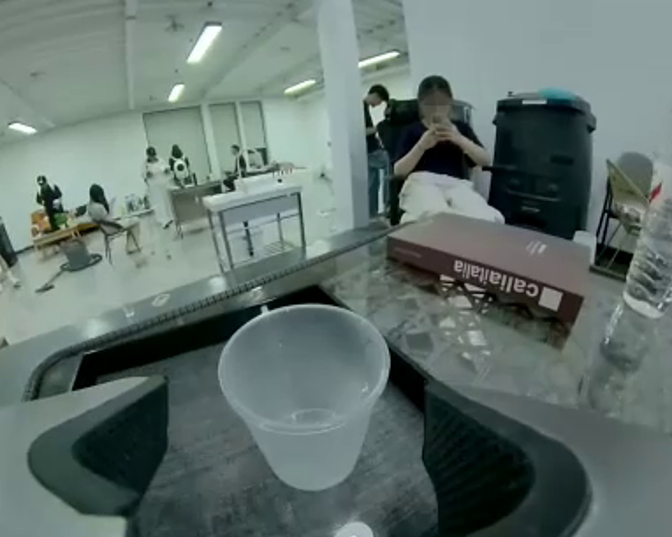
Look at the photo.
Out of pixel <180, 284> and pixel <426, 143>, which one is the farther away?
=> I think pixel <180, 284>.
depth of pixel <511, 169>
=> It's about 116 cm away.
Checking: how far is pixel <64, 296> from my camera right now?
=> It's 197 cm away.
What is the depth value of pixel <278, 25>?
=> 258 cm or so.
